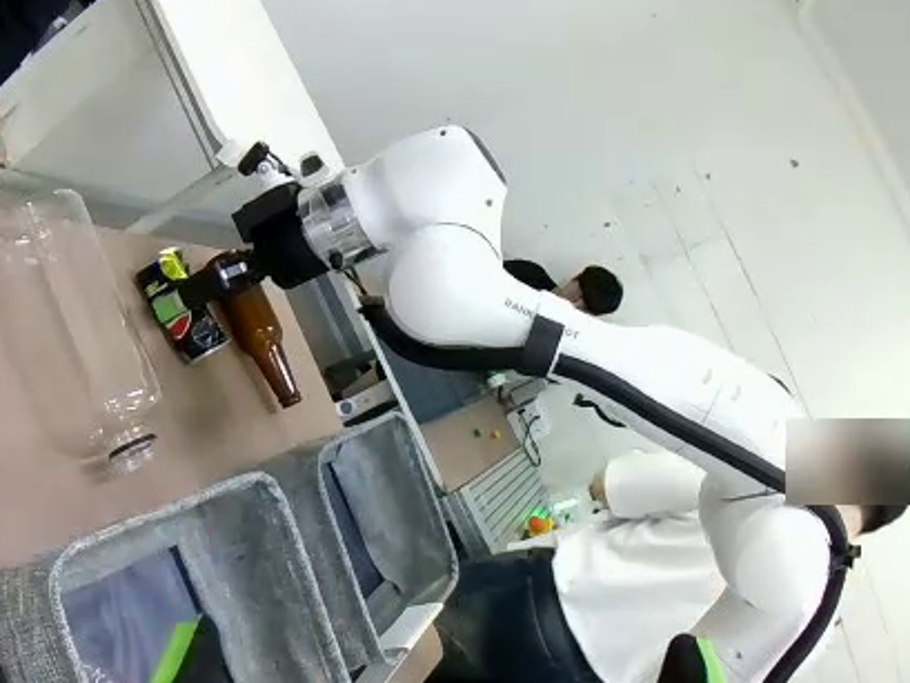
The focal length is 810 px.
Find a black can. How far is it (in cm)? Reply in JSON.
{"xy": [194, 332], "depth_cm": 77.5}
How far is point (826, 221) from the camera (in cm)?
253.7
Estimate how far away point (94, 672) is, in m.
0.53
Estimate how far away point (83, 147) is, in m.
1.92
